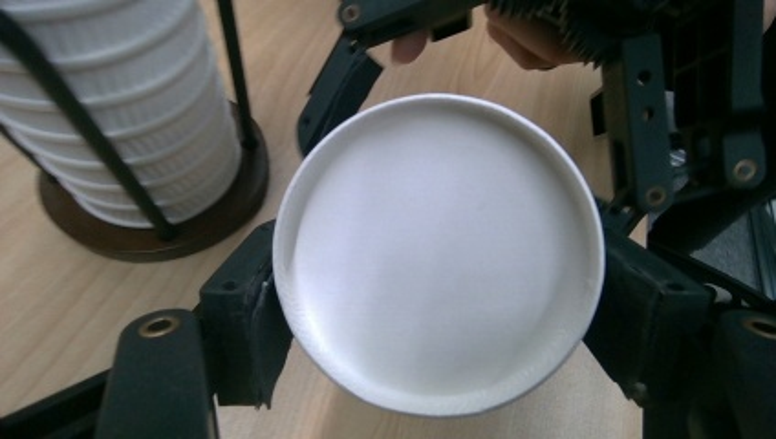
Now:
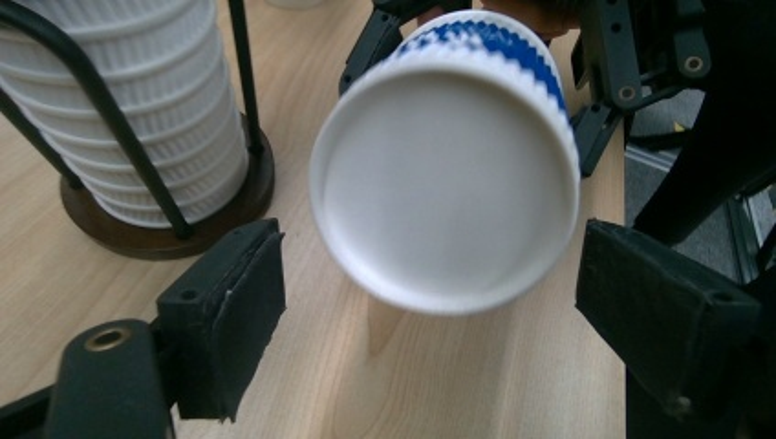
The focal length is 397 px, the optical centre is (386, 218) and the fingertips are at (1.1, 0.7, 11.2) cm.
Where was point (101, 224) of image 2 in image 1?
[79, 222]
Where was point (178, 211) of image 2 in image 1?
[159, 211]
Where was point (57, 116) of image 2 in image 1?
[24, 108]
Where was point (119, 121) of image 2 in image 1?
[83, 118]
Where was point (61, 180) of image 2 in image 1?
[38, 174]
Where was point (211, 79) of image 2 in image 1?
[191, 69]
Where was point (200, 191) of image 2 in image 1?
[184, 189]
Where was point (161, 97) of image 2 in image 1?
[133, 89]
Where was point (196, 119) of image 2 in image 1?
[175, 113]
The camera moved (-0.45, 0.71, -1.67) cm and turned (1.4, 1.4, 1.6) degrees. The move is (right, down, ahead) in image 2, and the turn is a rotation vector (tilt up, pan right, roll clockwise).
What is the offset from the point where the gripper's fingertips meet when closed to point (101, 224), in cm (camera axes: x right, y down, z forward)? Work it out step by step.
Match in image 1: (79, 222)
Lens distortion: small
Without the rotation = (79, 222) rotated by (-1.4, -1.4, -1.6) degrees = (63, 241)
Parallax in x = 63 - 101 = -38 px
Pixels from centre = 63 - 386 = -323 px
Depth = (focal length · move right - pixels from centre · move ahead) / parallax = (397 · (-0.45) - (-323) · (-1.67)) / (-38) = (-178.65 - 539.41) / (-38) = -718.06 / (-38) = 18.9 cm
Right of the camera = (x - centre x) · depth / focal length = (101 - 386) · 18.9 / 397 = -13.6 cm
Down from the camera = (y - centre y) · depth / focal length = (224 - 218) · 18.9 / 397 = 0.3 cm
Offset = (right, down, depth) - fingertips = (-13.6, 0.3, 18.9) - (1.1, 0.7, 11.2) = (-14.7, -0.4, 7.7) cm
Is that point where the fingertips would close? no
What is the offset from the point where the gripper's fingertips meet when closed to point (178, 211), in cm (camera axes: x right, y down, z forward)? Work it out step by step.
Match in image 1: (159, 211)
Lens distortion: small
Without the rotation = (159, 211) rotated by (-1.4, -1.4, -1.6) degrees = (146, 227)
Parallax in x = 146 - 178 = -32 px
Pixels from centre = 146 - 386 = -240 px
Depth = (focal length · move right - pixels from centre · move ahead) / parallax = (397 · (-0.45) - (-240) · (-1.67)) / (-32) = (-178.65 - 400.8) / (-32) = -579.45 / (-32) = 18.1 cm
Right of the camera = (x - centre x) · depth / focal length = (178 - 386) · 18.1 / 397 = -9.5 cm
Down from the camera = (y - centre y) · depth / focal length = (211 - 218) · 18.1 / 397 = -0.3 cm
Offset = (right, down, depth) - fingertips = (-9.5, -0.3, 18.1) - (1.1, 0.7, 11.2) = (-10.6, -1.0, 6.9) cm
Is that point where the fingertips would close? no
